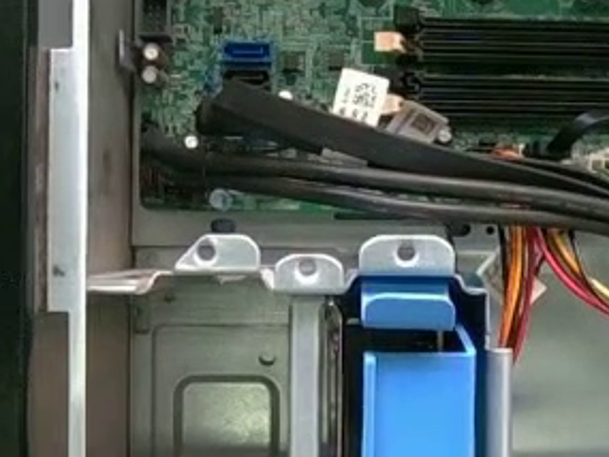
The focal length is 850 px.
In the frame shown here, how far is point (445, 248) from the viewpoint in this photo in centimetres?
15.1

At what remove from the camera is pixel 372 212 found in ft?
0.73

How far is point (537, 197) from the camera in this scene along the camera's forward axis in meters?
0.23

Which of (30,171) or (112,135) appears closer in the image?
(30,171)

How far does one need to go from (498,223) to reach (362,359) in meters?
0.09

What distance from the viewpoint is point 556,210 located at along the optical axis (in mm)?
227

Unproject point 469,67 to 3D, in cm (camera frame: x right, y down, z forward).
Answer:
(5.7, -5.5, 29.0)

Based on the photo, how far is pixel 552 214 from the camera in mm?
229

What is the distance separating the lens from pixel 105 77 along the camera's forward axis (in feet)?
0.87

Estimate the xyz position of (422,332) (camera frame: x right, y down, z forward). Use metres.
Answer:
(0.022, 0.019, 0.155)

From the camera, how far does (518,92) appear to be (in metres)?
0.29

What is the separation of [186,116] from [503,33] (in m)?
0.11

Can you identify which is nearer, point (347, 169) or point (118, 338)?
point (347, 169)

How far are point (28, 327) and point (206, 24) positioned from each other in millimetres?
180

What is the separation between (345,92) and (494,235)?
0.202ft

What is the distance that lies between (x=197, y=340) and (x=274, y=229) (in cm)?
4.9

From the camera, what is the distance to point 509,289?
235mm

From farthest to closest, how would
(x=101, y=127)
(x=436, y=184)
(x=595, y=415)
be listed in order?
1. (x=595, y=415)
2. (x=101, y=127)
3. (x=436, y=184)

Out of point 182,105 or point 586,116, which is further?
point 182,105

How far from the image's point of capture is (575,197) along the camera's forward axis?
228 mm

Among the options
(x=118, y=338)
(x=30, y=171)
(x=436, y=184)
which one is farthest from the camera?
(x=118, y=338)

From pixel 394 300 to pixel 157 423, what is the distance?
18.0 centimetres

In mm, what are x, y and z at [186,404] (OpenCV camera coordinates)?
(-42, 63, 305)
